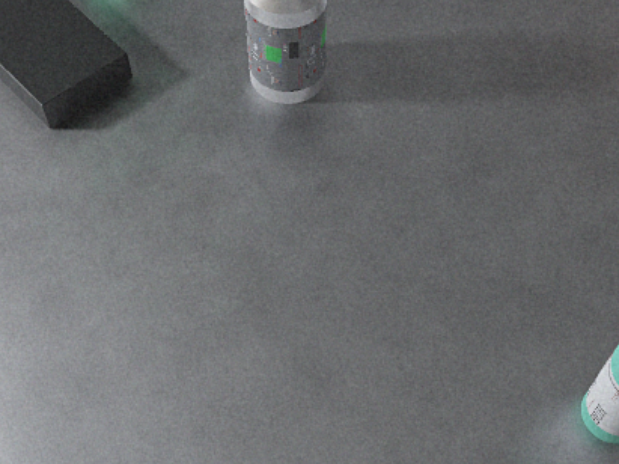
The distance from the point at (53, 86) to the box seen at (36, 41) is 5.2 cm.
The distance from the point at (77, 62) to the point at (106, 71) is 2.4 cm.
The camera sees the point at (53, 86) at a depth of 76.4 cm.
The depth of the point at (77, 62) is 77.7 cm.
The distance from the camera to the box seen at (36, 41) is 79.0 cm.
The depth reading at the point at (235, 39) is 83.2 cm.
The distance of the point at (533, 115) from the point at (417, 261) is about 18.0 cm.
